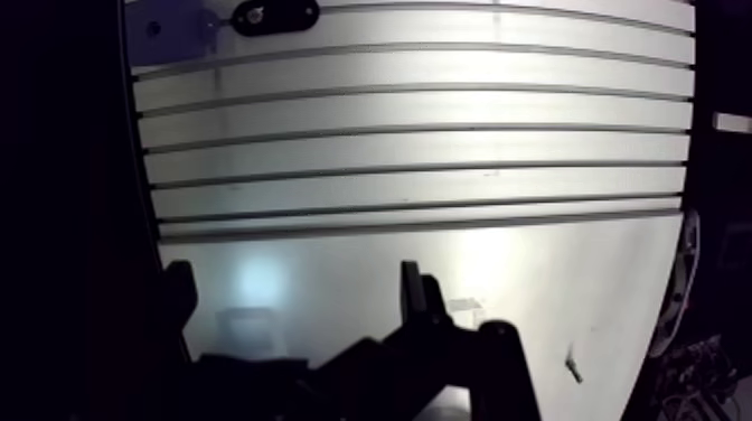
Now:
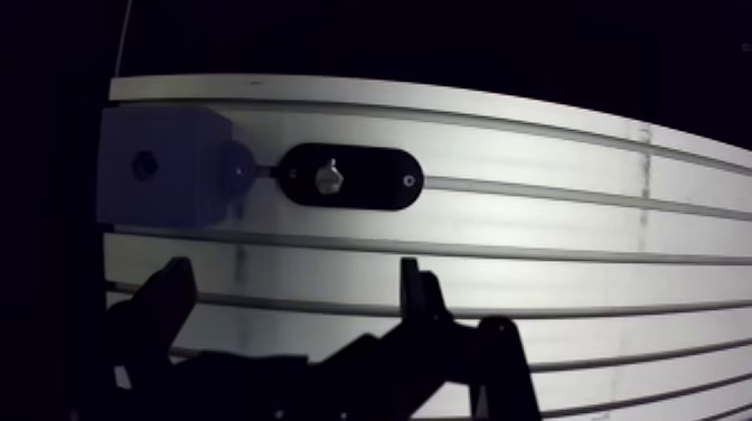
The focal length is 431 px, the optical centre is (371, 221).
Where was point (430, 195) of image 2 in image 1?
[325, 18]
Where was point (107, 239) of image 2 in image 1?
[135, 86]
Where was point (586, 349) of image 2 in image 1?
[464, 115]
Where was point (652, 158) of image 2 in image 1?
out of view
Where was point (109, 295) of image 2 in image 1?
[139, 121]
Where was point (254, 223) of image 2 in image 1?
[223, 53]
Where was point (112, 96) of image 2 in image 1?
[126, 1]
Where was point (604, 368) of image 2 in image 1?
[485, 132]
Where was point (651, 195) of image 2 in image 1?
[501, 2]
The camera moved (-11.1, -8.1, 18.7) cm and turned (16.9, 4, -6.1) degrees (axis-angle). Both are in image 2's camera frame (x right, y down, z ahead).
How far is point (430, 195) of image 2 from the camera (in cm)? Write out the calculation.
In image 1: (325, 18)
Lens distortion: too large to triangulate
Depth by eye ≈ 31.9 cm
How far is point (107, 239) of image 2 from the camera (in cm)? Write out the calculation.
In image 1: (135, 86)
Lens distortion: too large to triangulate
Depth by eye ≈ 30.7 cm
